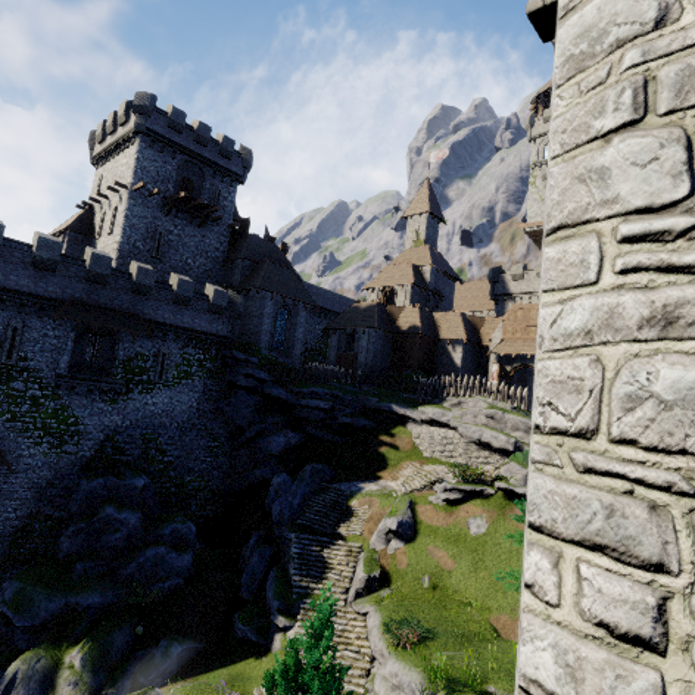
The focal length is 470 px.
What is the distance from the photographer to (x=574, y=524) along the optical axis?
2.27 metres

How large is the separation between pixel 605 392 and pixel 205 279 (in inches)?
1656

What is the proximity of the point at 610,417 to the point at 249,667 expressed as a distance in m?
26.6

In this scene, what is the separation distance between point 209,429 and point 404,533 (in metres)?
16.4

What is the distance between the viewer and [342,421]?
38.0 metres

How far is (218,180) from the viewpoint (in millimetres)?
42206

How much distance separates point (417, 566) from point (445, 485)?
16.8 feet

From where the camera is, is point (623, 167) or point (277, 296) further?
point (277, 296)

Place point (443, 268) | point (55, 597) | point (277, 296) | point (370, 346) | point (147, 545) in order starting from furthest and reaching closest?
point (443, 268)
point (370, 346)
point (277, 296)
point (147, 545)
point (55, 597)

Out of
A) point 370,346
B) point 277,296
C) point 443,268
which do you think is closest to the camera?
point 277,296

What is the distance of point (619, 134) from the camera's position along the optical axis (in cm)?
236

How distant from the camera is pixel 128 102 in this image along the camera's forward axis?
123ft

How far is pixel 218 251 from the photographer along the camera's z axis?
42.3 m

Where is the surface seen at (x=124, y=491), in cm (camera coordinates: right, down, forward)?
(-1379, 877, 2833)

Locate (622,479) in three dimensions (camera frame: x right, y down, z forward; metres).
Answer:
(1.15, 0.55, 2.11)

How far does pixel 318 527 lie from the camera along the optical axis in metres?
29.5

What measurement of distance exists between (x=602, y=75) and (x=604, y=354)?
57.5 inches

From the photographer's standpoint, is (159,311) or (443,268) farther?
(443,268)

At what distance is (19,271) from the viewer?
25.6 metres

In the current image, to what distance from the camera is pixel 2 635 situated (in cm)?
2431

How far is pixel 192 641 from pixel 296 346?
75.9ft

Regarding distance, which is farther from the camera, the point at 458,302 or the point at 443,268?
the point at 458,302

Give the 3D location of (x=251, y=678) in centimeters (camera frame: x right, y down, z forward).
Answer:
(-452, 1511, 2190)
